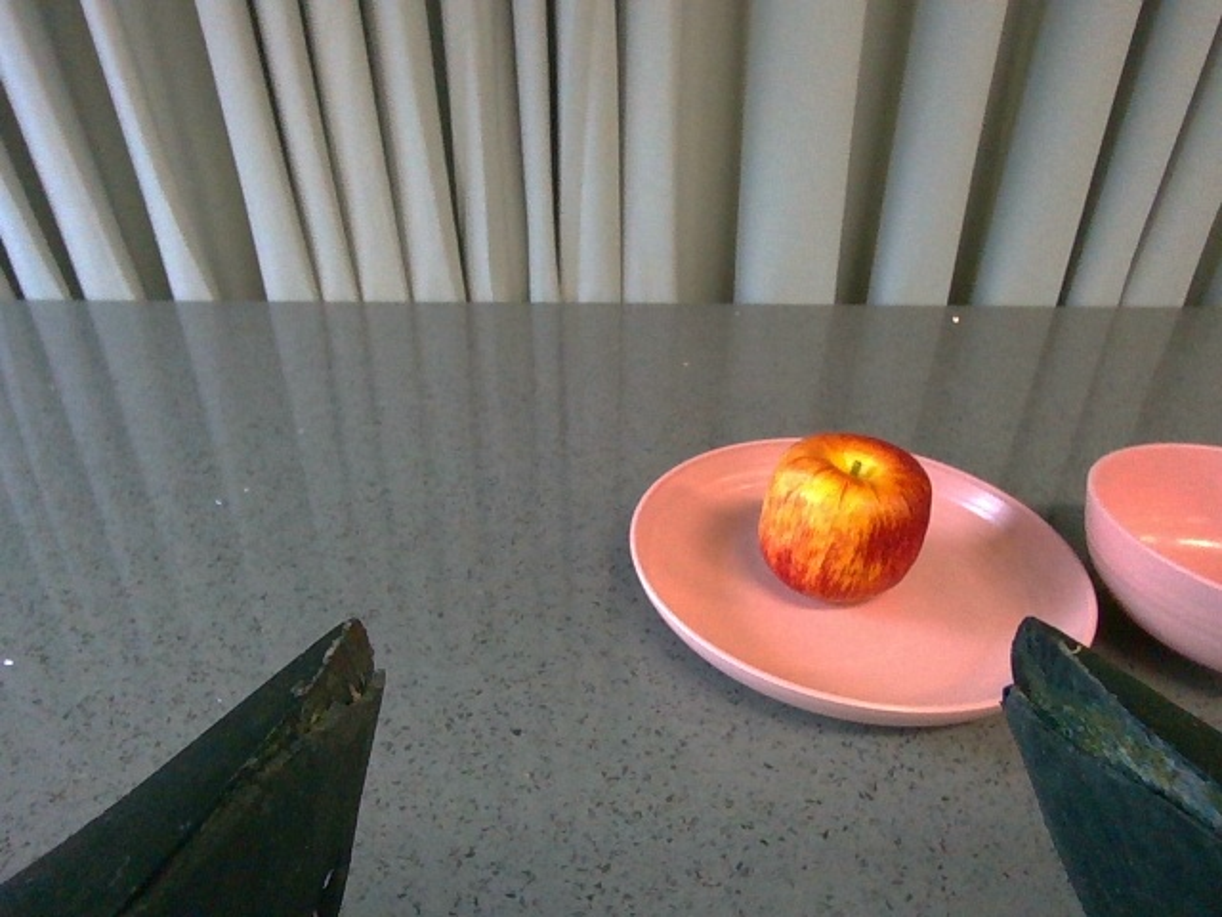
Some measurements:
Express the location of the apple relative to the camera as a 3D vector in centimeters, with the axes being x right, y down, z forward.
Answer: 9.3, 1.1, 30.0
